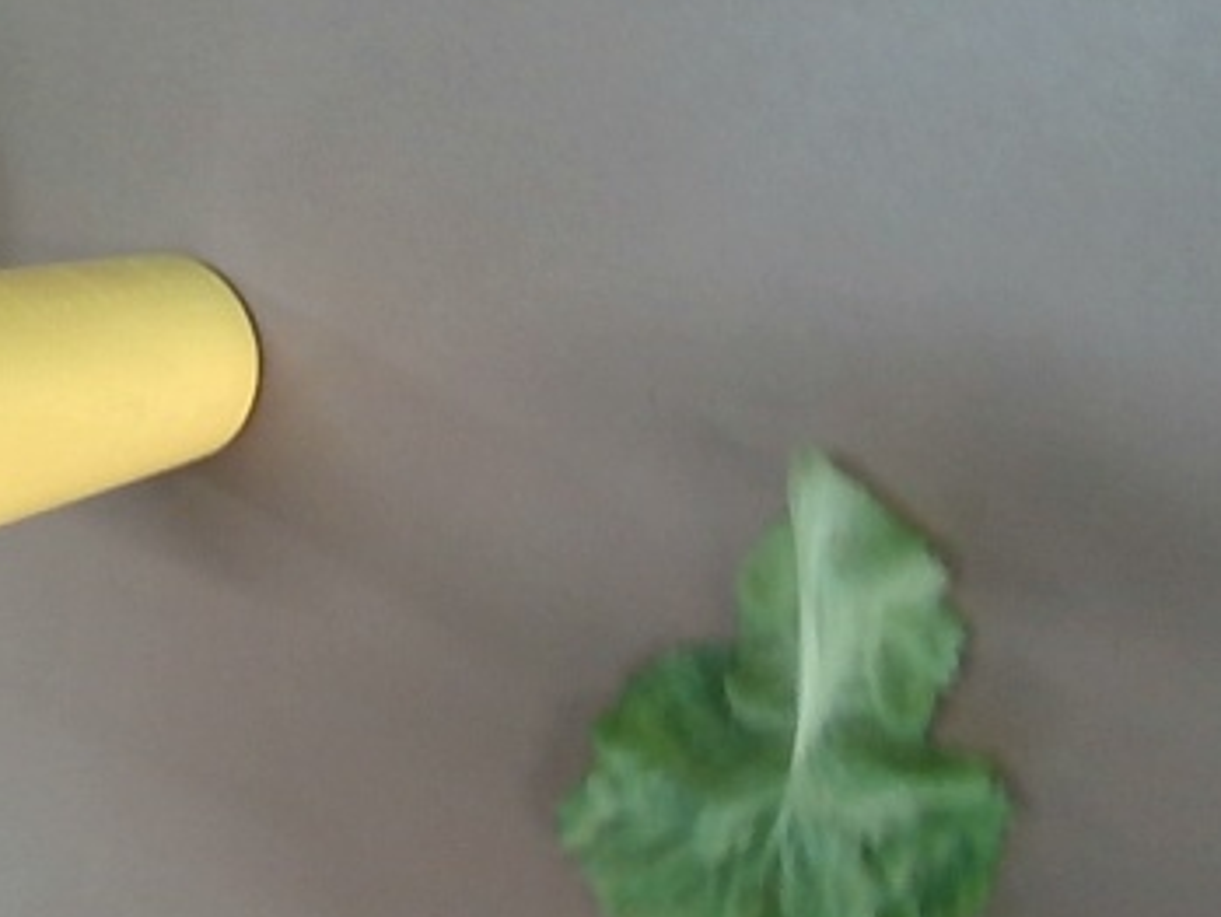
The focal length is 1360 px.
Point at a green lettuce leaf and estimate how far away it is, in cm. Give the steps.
Pixel: (767, 820)
Opposite edges: (663, 654), (985, 901)
Size in the image = sqrt((985 - 663)^2 + (901 - 654)^2) = 406 px
Physical size ≈ 11.0 cm
Depth = focal length * physical size / size in the image = 1360 * 11.0 / 406 = 36.8 cm
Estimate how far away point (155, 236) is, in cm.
42.1
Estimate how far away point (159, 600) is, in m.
0.46
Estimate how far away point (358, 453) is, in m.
0.41
